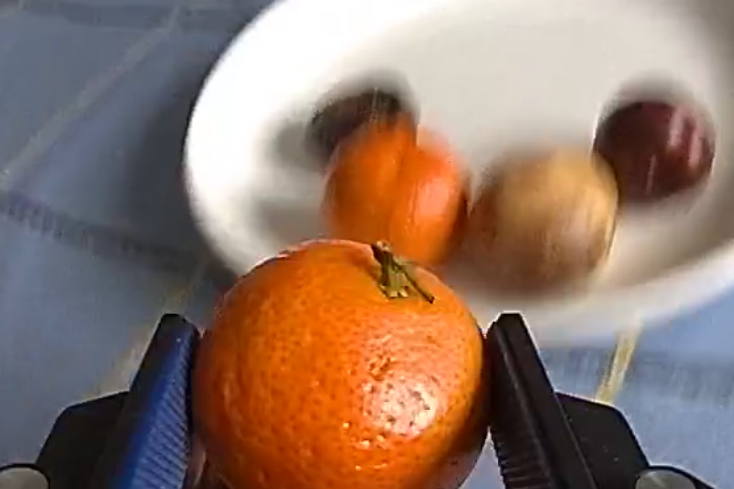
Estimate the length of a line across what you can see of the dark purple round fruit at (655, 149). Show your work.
True size ≈ 3.3 cm
Endpoints: (638, 98), (671, 196)
Size in pixels = sqrt((671 - 638)^2 + (196 - 98)^2) = 103 px
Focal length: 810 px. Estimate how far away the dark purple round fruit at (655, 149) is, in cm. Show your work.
Depth = focal length * true size / size in pixels = 810 * 3.3 / 103 = 26.0 cm
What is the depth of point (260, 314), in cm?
11.0
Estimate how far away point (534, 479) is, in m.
0.08
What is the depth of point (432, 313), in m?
0.11
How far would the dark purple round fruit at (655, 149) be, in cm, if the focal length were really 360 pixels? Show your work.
Depth = focal length * true size / size in pixels = 360 * 3.3 / 103 = 11.5 cm
